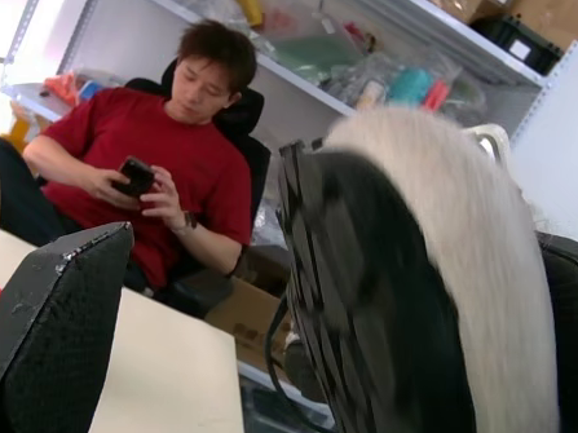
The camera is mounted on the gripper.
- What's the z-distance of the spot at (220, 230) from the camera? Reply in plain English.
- It's roughly 118.5 cm from the lens.
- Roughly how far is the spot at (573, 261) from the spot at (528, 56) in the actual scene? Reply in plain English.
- Roughly 168.3 cm in a straight line.
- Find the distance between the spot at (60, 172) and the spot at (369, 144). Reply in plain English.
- That's roughly 110.5 cm.
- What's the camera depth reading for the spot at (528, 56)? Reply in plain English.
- About 153.9 cm.
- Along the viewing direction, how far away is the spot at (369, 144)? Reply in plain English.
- Looks like 7.7 cm.
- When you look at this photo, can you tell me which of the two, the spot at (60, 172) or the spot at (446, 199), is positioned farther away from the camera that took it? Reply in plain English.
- The spot at (60, 172) is the more distant one.
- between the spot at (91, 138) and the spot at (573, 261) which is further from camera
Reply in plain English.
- Looks like the spot at (91, 138).
